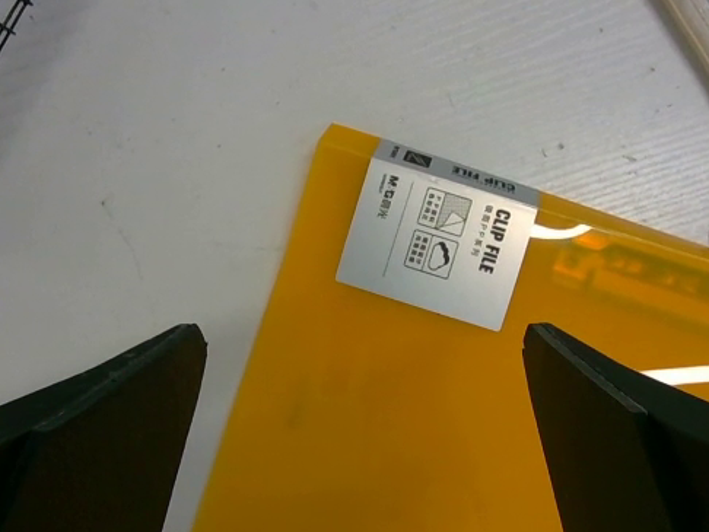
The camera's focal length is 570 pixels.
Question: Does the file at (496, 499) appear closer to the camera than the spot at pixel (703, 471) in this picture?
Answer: No

